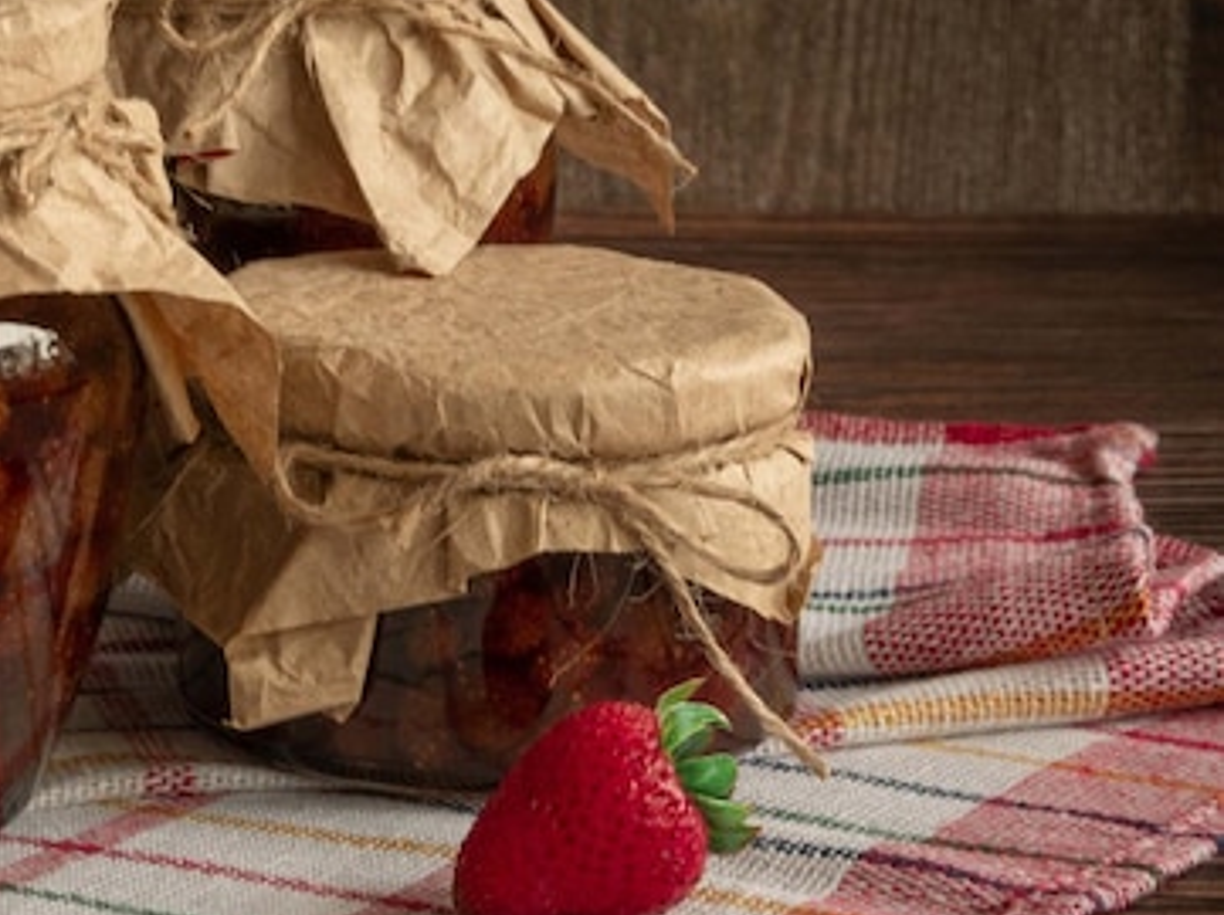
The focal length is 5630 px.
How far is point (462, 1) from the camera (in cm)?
81.9
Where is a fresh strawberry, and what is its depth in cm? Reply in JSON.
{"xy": [605, 818], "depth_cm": 70.1}
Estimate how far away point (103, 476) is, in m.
0.73
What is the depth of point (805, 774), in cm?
77.0
